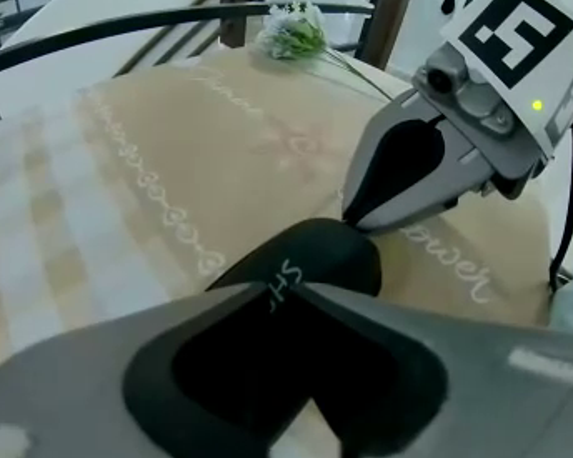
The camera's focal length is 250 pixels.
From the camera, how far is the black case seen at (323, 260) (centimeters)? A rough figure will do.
Maybe 13 cm.

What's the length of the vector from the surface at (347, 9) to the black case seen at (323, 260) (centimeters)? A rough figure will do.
Somewhere around 105 cm.

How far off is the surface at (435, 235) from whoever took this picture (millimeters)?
Roughly 217 mm.

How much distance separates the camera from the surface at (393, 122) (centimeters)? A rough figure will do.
Roughly 16 cm from the viewpoint.

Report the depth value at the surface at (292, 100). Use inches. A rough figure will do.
The camera is 12 in from the surface at (292, 100).

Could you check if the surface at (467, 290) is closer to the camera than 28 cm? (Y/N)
Y.

